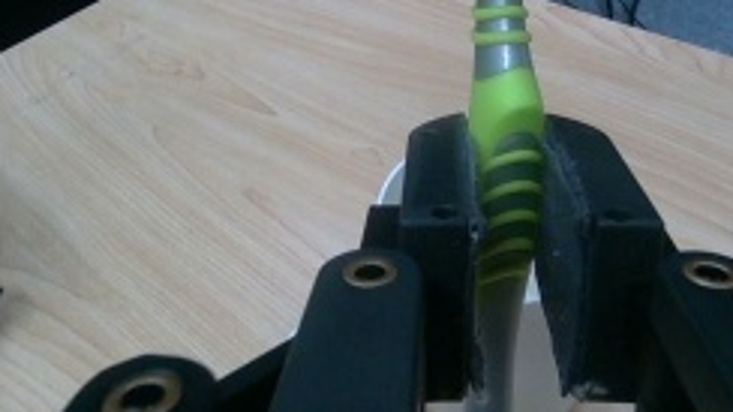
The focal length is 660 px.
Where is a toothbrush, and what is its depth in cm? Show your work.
Pixel: (506, 106)
Edge pixels: (474, 143), (543, 146)
Size in pixels = √((543 − 474)² + (146 − 143)²) = 69 px
True size ≈ 1.0 cm
Distance = focal length × true size / size in pixels = 660 × 1.0 / 69 = 9.6 cm
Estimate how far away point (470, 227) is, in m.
0.078
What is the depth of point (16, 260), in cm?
33.9
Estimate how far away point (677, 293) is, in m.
0.069
